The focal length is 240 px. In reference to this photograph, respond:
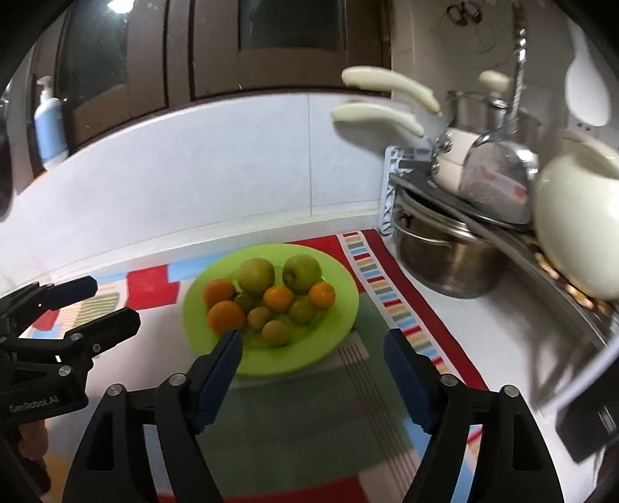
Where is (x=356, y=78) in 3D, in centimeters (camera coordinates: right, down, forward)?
(5.4, -23.2, 22.5)

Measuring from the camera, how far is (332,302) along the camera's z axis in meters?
0.266

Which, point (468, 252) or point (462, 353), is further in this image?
point (468, 252)

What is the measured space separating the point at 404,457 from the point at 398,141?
0.439 m

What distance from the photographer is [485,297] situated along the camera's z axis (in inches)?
11.41

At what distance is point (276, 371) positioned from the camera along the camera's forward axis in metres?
0.203

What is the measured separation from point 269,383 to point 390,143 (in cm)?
39.4

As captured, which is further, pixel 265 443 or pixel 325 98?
pixel 325 98

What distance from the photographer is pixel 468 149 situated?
0.676 feet

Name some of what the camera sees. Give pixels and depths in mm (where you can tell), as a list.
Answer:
- soap bottle (48, 127)
- lime green plate (341, 310): 268 mm

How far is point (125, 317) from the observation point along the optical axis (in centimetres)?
10.4

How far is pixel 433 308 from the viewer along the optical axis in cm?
28.4

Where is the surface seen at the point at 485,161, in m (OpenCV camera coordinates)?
(0.183, -0.110, 0.185)

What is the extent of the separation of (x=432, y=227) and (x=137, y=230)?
1.429 feet

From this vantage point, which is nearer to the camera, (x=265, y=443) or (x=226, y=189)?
(x=265, y=443)

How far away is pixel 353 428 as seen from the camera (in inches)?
6.77

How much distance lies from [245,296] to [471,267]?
11.17 inches

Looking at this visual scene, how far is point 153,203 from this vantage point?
29.7cm
